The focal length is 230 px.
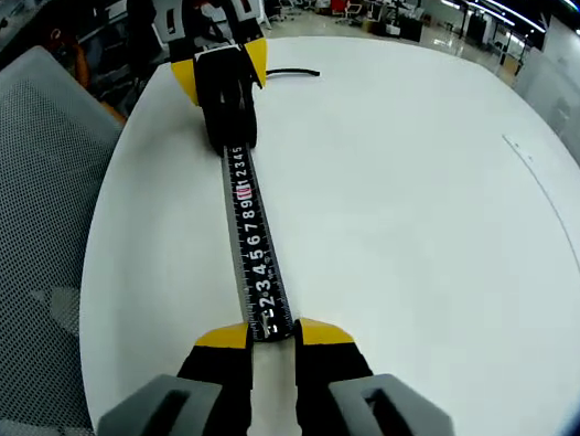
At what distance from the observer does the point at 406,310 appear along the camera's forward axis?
0.431 feet

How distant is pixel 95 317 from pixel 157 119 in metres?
0.247

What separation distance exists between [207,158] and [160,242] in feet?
0.300

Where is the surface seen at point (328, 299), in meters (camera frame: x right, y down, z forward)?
(0.024, 0.051, 0.138)

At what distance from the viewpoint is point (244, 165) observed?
0.181 metres

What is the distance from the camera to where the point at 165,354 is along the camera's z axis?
0.114m

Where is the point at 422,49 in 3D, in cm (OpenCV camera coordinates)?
(43.0, -52.3, 49.9)

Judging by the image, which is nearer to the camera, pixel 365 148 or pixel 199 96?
pixel 199 96

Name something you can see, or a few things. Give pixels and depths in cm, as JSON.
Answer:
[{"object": "case", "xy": [227, 99], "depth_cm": 16.5}, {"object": "blade", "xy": [251, 244], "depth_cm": 14.5}]

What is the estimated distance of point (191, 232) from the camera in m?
0.162

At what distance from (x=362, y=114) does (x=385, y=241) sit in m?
0.164

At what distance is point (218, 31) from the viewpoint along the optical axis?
0.711m

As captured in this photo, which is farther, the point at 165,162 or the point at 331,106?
the point at 331,106

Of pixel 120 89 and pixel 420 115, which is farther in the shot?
pixel 120 89

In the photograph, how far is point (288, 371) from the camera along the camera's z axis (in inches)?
4.45

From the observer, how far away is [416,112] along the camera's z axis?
0.259 metres

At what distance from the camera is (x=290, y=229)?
16.5cm

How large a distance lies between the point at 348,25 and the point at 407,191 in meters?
5.143
